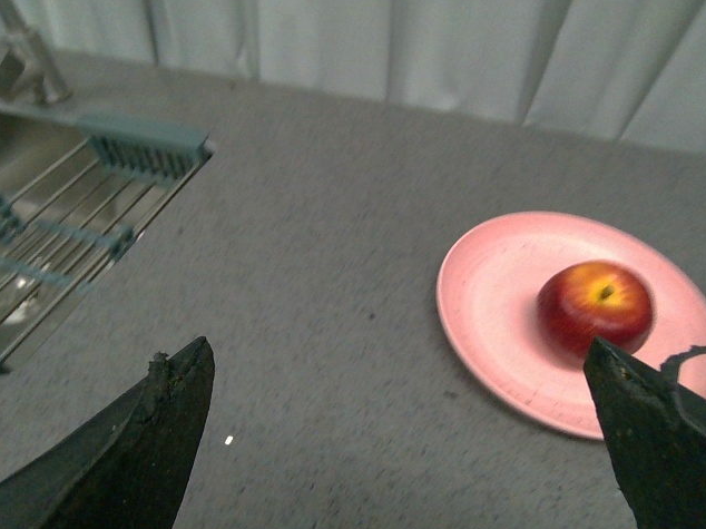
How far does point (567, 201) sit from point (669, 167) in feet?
0.564

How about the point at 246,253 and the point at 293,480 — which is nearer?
the point at 293,480

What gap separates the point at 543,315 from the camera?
0.338 m

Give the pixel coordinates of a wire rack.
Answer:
(65, 237)

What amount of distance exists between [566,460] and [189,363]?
31.1 centimetres

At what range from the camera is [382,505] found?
0.949 feet

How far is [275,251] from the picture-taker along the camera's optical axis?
0.452 meters

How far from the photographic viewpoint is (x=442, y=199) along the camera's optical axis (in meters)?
0.511

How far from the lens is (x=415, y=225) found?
1.573 ft

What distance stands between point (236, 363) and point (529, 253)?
0.970 ft

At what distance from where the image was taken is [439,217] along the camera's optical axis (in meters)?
0.489

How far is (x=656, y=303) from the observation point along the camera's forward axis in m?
0.393

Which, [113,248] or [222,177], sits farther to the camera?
[222,177]

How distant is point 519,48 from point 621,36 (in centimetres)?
11.3

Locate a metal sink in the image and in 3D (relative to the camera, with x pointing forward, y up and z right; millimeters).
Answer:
(31, 141), at (643, 178, -467)

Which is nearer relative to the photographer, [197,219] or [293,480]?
[293,480]

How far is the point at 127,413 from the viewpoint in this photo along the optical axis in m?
0.073

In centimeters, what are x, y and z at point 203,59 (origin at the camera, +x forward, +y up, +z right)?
(72.7, 33.5, -24.5)

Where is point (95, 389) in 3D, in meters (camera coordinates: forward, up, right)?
(0.348, -0.099, -0.204)
